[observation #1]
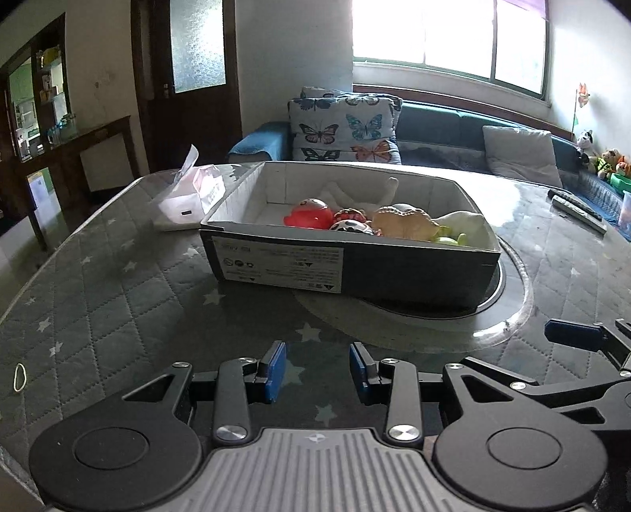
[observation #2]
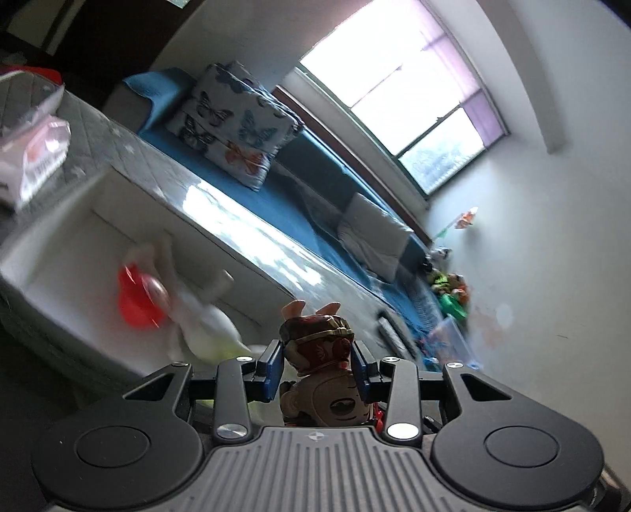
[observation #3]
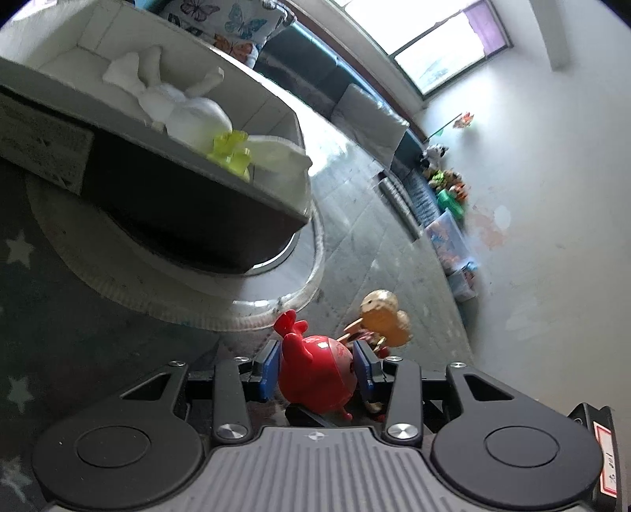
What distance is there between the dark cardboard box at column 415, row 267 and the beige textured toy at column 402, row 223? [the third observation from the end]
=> approximately 66 millimeters
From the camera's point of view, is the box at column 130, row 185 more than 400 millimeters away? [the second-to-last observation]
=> no
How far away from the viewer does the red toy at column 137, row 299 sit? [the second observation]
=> approximately 201 millimeters
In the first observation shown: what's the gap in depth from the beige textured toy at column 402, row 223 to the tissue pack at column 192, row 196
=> approximately 77 millimeters
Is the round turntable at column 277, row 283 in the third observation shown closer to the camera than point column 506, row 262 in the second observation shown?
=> yes
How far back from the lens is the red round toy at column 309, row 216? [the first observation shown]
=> approximately 326 millimeters
